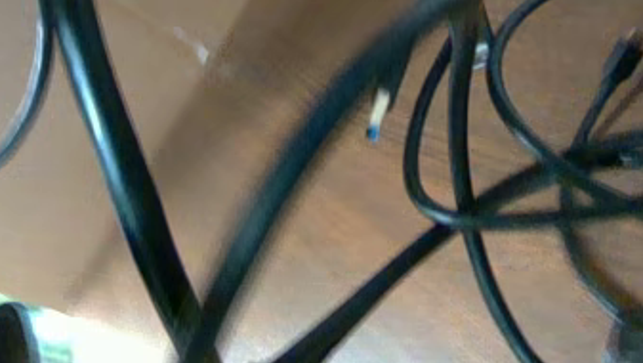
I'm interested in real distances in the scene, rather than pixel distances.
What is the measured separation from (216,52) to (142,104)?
0.412ft

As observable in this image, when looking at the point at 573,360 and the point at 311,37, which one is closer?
the point at 573,360

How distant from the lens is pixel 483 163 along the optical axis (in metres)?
0.369

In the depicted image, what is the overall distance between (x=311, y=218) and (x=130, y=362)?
0.915ft

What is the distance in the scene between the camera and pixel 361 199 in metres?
0.448

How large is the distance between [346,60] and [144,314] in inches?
13.39

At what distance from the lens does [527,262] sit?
31.7cm

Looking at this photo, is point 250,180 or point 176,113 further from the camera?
point 176,113

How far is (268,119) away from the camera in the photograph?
0.630 meters

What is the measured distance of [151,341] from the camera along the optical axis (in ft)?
2.026

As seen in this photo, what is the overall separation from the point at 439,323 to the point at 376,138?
0.163m

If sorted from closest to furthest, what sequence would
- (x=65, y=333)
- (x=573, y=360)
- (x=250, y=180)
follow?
1. (x=573, y=360)
2. (x=250, y=180)
3. (x=65, y=333)

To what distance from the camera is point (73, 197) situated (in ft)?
2.770

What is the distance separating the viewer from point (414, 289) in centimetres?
37.1

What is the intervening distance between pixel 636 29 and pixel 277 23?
47.5 centimetres

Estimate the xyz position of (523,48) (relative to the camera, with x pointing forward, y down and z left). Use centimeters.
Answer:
(38.3, -8.4, -12.7)

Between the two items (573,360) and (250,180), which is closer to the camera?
(573,360)

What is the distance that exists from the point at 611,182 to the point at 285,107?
1.216 feet

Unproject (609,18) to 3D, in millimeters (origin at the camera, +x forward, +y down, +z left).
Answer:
(340, -92, -162)

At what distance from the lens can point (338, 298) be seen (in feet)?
1.381

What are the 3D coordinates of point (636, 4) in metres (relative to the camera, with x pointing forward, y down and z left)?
(0.328, -0.096, -0.171)

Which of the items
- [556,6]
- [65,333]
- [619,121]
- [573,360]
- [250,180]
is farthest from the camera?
[65,333]

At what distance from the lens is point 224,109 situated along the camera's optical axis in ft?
2.436
